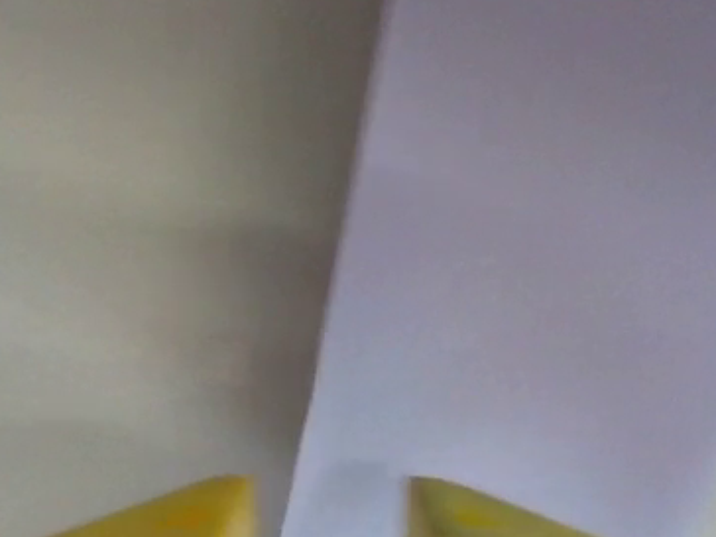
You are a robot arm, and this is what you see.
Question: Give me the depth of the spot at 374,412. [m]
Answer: About 0.14 meters from the camera.

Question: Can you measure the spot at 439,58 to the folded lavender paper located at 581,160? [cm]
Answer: Close to 3 centimeters.

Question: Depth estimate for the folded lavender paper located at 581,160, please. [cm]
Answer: It's about 13 centimeters away.

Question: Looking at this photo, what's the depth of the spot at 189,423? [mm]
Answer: Close to 138 millimeters.

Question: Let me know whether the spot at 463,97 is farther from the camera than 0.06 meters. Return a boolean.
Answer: true

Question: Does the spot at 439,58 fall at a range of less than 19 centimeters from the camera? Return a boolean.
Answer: true

